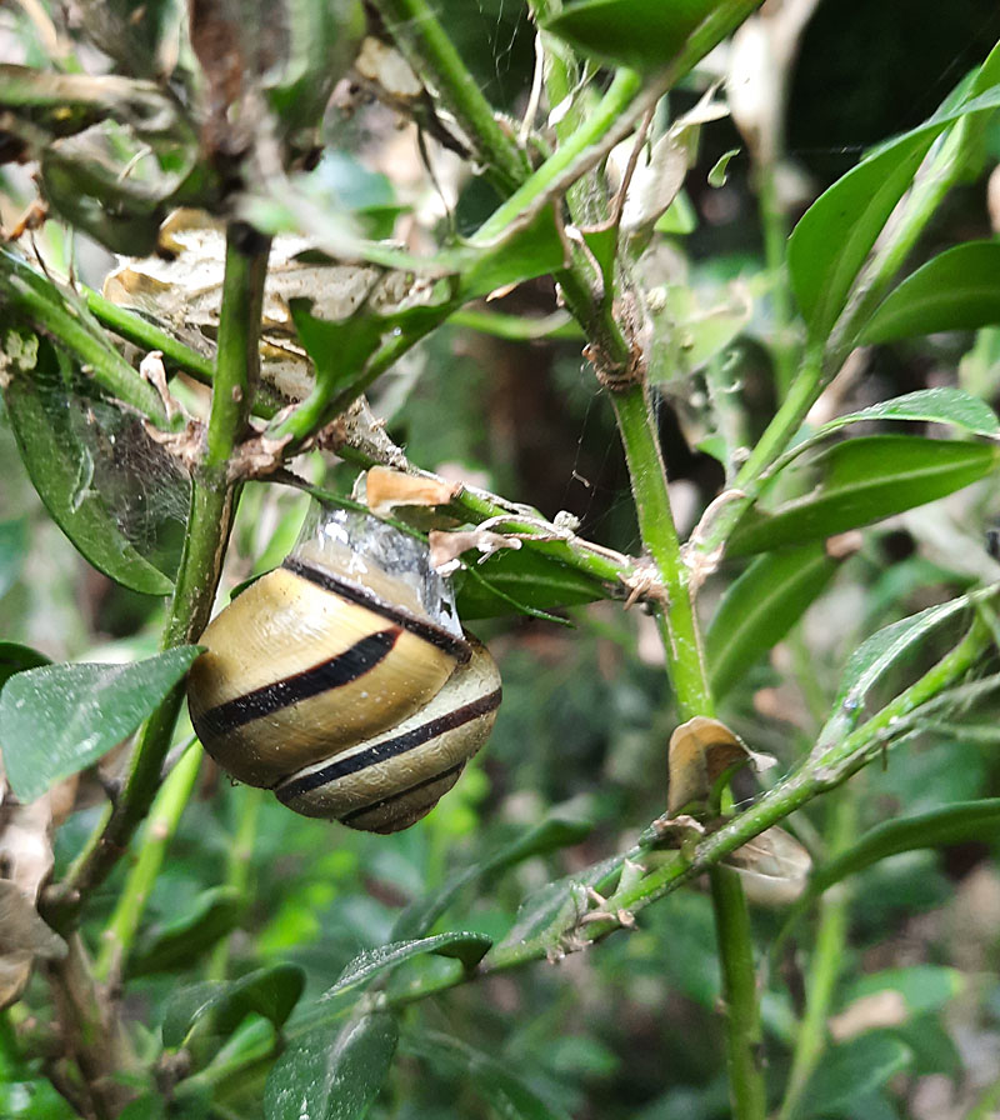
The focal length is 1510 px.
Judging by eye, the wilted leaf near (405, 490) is 3.7 inches from the camera.
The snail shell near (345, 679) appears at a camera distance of 3.8 inches.
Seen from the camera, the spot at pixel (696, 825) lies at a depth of 3.9 inches.
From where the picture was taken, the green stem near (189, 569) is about 3.7 inches away.
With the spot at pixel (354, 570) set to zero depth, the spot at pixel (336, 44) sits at -1.0 inches.
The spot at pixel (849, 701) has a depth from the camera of 4.0 inches.
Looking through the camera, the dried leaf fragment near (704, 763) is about 3.8 inches away.
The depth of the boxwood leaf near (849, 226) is 4.1 inches.
